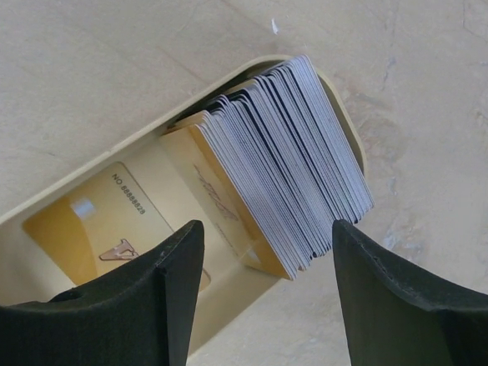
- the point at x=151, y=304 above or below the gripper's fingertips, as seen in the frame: below
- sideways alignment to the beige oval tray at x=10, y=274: 12.4 cm left
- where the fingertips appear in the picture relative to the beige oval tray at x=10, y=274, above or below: above
